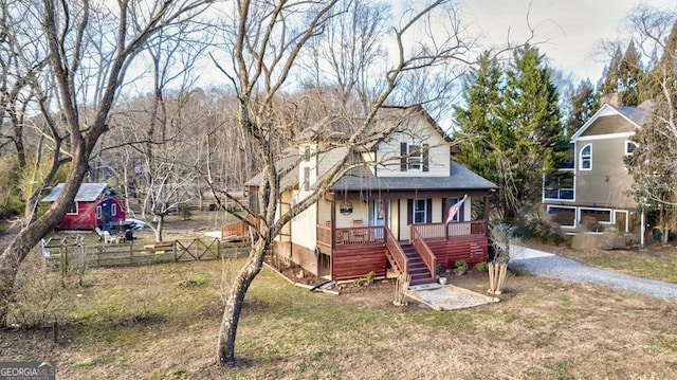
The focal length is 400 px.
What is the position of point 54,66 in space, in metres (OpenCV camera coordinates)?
(-5.96, -2.60, 8.35)

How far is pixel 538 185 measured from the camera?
23.1 m

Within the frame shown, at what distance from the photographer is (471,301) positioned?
11766mm

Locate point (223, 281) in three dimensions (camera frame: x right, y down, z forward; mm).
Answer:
(-2871, 2275, 9953)

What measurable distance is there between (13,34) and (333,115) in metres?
7.59

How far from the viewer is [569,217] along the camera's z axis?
25391mm

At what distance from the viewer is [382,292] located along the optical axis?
13.0m

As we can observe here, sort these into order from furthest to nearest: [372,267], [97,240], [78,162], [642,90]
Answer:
[642,90] → [97,240] → [372,267] → [78,162]

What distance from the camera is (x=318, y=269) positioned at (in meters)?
15.3

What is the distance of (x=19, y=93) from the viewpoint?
10352 millimetres

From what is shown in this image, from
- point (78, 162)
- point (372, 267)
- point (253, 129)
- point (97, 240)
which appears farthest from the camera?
point (97, 240)

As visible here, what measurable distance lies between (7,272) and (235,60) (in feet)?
21.6

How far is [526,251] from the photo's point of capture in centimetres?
1969

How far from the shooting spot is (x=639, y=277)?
567 inches

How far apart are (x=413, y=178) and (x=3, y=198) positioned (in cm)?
2631

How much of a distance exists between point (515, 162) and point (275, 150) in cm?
1731

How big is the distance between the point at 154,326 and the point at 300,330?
3526mm

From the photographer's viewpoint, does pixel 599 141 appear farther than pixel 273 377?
Yes

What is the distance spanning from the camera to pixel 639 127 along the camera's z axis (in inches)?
803

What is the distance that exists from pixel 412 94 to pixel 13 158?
2900 cm

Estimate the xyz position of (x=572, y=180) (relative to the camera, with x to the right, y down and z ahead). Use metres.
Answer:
(14.12, -0.57, 23.98)

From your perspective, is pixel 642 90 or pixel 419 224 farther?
pixel 642 90

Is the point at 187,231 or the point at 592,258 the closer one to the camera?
the point at 592,258
